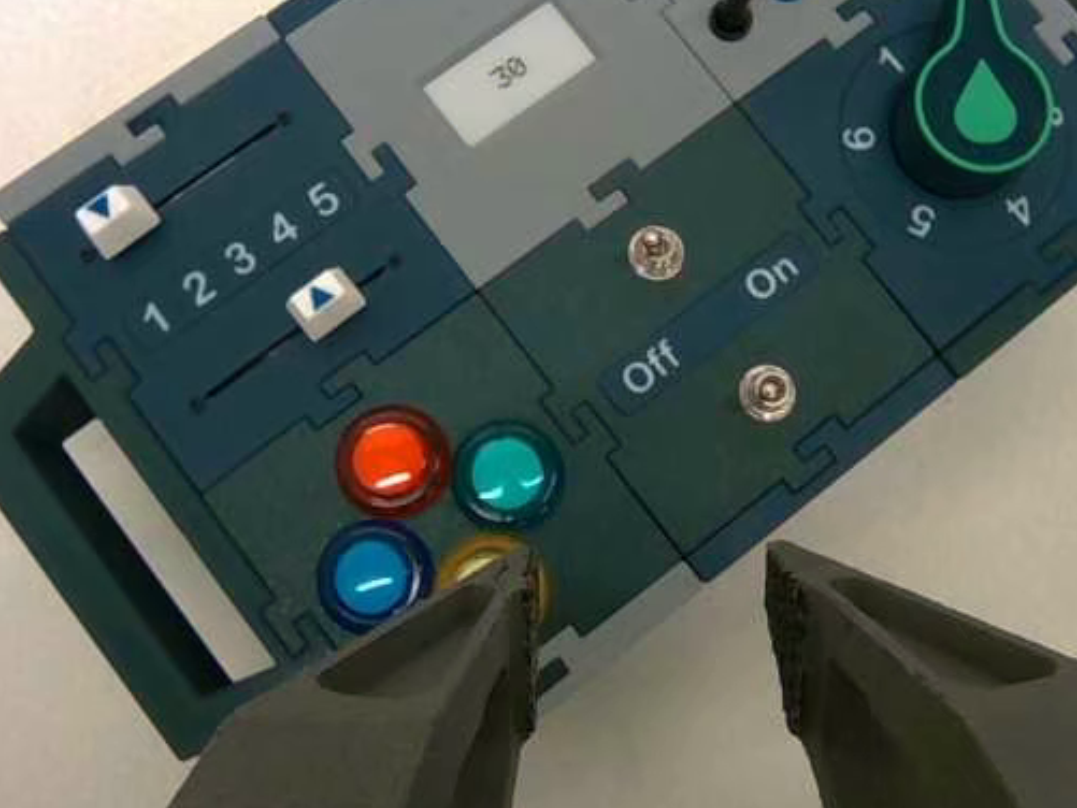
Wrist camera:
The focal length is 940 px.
If the gripper fingers can only open to 0.01m, is the red button at pixel 396,450 too wide to fit between them? Format: JSON -> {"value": true}
the spot where the blue button at pixel 377,557 is: what camera-relative move (left/right, up/down, forward/back) gets the red button at pixel 396,450 there? I need it in metres. Use signs: + is right and up and forward. Format: JSON -> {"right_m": -0.005, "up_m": -0.030, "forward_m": -0.004}
